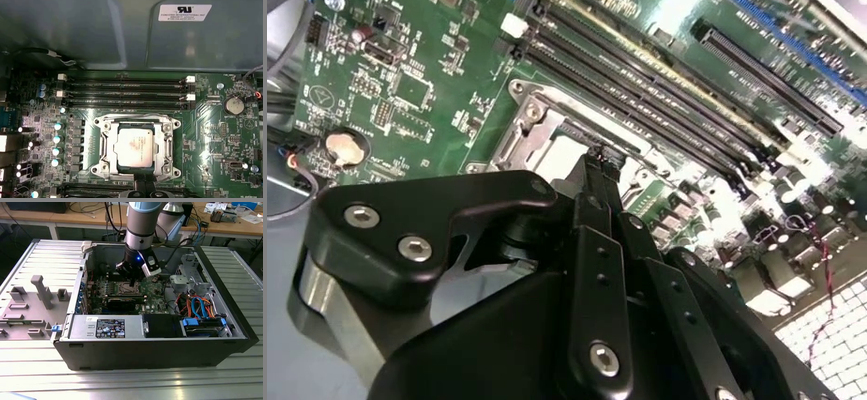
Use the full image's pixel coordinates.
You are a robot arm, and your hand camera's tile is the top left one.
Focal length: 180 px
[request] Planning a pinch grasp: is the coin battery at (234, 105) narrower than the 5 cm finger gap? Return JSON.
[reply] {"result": true}
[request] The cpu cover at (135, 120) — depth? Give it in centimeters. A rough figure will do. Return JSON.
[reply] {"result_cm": 21}
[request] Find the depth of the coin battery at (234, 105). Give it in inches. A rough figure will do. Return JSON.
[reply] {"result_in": 8}
